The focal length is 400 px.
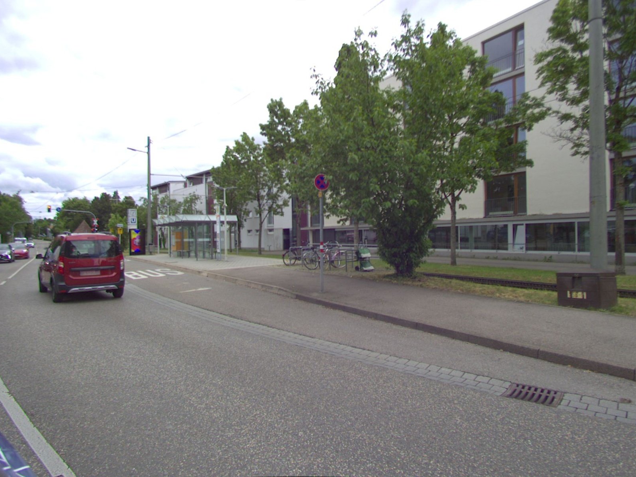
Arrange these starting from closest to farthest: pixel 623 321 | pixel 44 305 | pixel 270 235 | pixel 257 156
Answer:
pixel 623 321, pixel 44 305, pixel 257 156, pixel 270 235

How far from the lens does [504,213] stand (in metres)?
23.9

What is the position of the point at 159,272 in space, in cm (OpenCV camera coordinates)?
(-746, 155, 1840)

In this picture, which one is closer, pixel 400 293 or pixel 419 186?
pixel 400 293

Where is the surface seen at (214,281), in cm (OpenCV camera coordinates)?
(-372, 150, 1410)

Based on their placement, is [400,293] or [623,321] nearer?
[623,321]

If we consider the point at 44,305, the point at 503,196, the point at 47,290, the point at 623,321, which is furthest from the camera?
the point at 503,196

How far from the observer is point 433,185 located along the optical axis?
12.0 meters

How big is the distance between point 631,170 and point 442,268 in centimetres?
1222

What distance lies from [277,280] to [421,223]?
4.68 meters

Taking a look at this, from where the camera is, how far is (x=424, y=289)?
10.1m

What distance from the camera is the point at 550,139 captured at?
21.5 metres

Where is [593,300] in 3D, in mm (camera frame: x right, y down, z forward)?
(5081, 1111, 7532)

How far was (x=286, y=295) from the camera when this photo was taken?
34.4ft

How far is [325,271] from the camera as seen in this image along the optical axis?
14.8 meters

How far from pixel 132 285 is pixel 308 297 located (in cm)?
447

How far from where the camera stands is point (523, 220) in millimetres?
21515

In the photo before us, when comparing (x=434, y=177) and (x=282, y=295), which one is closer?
(x=282, y=295)

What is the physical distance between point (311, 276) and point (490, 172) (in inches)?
242

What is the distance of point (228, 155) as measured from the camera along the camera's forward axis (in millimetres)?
33477

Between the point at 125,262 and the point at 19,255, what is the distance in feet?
110

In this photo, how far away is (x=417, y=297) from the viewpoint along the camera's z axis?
29.5 ft

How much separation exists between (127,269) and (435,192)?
854 centimetres
